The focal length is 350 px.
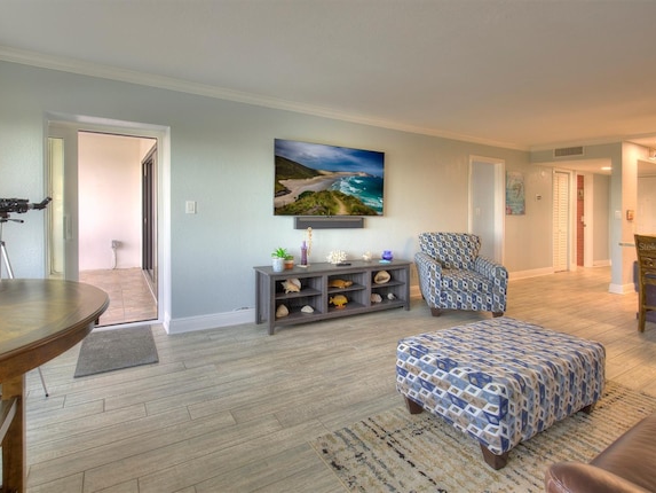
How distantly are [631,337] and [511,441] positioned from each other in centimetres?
269

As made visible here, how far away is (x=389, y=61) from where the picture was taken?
2859mm

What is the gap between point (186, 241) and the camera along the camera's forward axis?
3.34m

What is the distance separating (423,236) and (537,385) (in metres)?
3.02

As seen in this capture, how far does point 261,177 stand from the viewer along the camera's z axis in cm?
371

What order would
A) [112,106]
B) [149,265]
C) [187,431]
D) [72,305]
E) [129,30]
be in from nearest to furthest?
[72,305], [187,431], [129,30], [112,106], [149,265]

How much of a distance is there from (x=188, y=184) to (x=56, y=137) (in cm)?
134

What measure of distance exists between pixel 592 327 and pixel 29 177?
530cm

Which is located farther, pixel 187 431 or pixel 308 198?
pixel 308 198

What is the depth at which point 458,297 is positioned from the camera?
387 centimetres

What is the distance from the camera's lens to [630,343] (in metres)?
3.21

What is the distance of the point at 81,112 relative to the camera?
9.34 ft

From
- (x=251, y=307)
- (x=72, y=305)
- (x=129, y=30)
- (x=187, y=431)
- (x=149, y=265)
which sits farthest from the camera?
(x=149, y=265)

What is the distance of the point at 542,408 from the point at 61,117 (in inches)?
153

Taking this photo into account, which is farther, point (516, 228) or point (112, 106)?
point (516, 228)

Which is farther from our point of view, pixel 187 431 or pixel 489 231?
pixel 489 231

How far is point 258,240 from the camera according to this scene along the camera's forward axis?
3747 millimetres

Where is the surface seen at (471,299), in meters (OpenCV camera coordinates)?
(1.53, 0.57, 3.85)

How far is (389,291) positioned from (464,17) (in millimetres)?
2918

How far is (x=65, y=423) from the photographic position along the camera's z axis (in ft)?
6.04

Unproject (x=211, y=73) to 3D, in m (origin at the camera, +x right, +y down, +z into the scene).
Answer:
(-1.03, -1.51, 3.05)

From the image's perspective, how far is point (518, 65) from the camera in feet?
9.70

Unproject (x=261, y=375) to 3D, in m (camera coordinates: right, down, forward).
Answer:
(-0.47, 0.91, 2.46)
